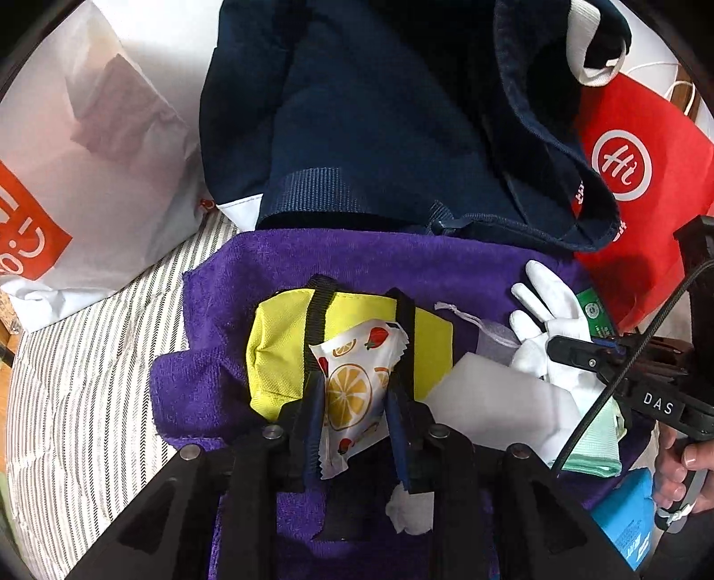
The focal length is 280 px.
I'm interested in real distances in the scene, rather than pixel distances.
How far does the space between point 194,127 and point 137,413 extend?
0.217m

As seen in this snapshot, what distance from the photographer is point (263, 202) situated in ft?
0.505

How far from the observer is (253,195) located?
174mm

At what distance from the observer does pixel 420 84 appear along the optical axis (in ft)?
0.525

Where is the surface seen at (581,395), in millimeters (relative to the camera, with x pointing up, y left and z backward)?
(-56, -151, -127)

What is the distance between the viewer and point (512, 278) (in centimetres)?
20.9

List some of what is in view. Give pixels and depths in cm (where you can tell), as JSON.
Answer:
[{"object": "fruit-print sachet", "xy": [352, 379], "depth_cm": 11.1}, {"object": "blue packet", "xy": [624, 530]}, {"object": "purple towel", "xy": [312, 262], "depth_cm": 16.4}]

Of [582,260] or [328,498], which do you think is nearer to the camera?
[328,498]

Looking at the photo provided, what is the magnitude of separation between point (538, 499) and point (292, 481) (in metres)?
0.069

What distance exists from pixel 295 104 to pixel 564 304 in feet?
0.824

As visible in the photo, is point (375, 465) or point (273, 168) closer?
point (375, 465)

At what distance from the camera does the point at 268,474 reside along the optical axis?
2.43 inches

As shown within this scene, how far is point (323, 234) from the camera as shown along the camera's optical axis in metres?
0.165

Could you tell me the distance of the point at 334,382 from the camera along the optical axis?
0.113 metres

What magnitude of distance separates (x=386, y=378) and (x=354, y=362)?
0.050 ft

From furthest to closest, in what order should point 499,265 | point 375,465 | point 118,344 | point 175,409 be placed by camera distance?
point 499,265 → point 118,344 → point 375,465 → point 175,409

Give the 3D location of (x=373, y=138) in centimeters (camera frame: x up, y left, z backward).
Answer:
(13.3, -1.6, -18.4)

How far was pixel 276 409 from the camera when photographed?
0.115m
